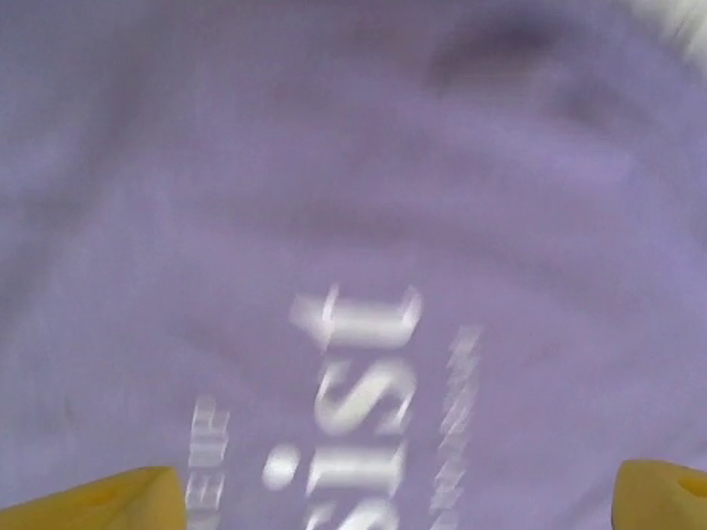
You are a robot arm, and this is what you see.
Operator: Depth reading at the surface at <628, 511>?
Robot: roughly 0.085 m
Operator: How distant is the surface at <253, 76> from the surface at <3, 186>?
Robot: roughly 0.080 m
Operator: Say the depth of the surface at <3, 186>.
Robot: roughly 0.177 m
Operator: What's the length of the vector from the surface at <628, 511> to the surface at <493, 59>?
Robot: roughly 0.162 m
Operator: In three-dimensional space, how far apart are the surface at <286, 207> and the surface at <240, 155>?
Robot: roughly 0.022 m
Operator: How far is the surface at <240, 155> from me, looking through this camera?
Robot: roughly 0.190 m
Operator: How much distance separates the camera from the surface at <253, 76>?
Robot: roughly 0.189 m
